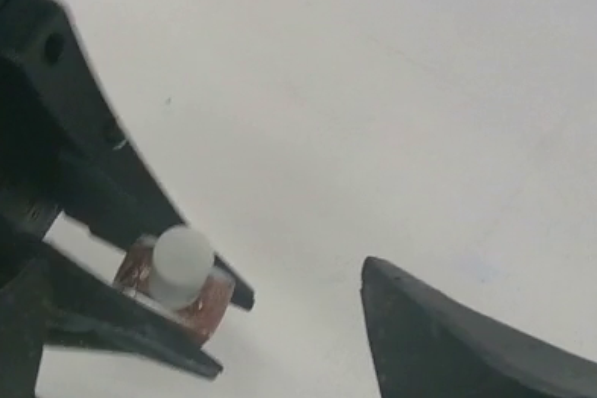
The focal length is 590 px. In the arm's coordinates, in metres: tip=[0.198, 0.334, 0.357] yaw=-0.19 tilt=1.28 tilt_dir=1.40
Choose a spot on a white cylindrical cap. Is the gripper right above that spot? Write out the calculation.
White cylindrical cap: pixel (184, 255)
Where the gripper would land: (207, 276)
Error right in the picture ≈ -0.005 m
Error up in the picture ≈ 0.004 m
Picture right, in the arm's axes = (cos(yaw), sin(yaw)) = (cos(-0.19), sin(-0.19)) = (0.982, -0.189)
Picture up, in the arm's axes = (-sin(yaw), cos(yaw)) = (0.189, 0.982)
Move = error right · picture right + error up · picture up = -0.005 · (0.982, -0.189) + 0.004 · (0.189, 0.982) = (-0.004, 0.005) m
Target = tip + move = (0.198, 0.334) + (-0.004, 0.005) = (0.194, 0.339) m
Distance to move = √((-0.004)² + 0.005²) = 0.006 m
Lined up (within 0.02 m)? 0.006 < 0.02, so yes
